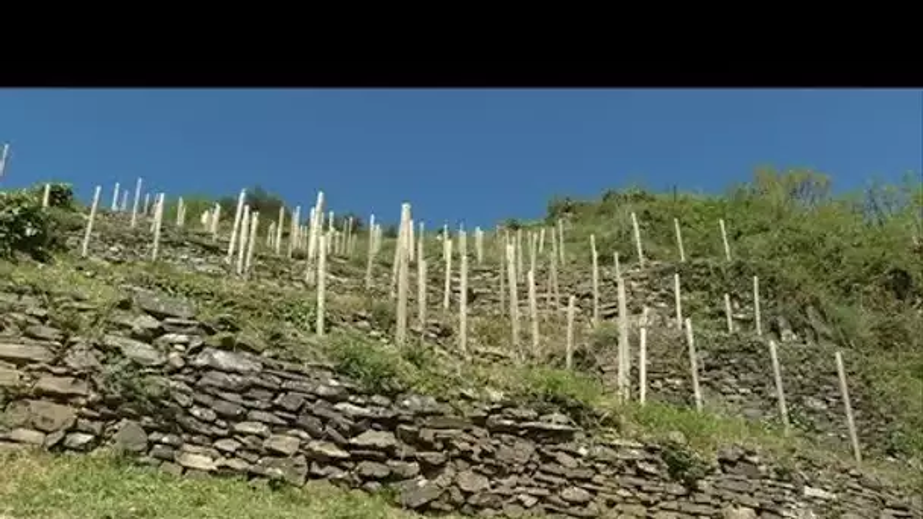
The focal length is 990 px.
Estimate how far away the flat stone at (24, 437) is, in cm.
969.5
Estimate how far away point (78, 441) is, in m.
9.891
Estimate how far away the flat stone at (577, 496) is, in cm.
1178.1
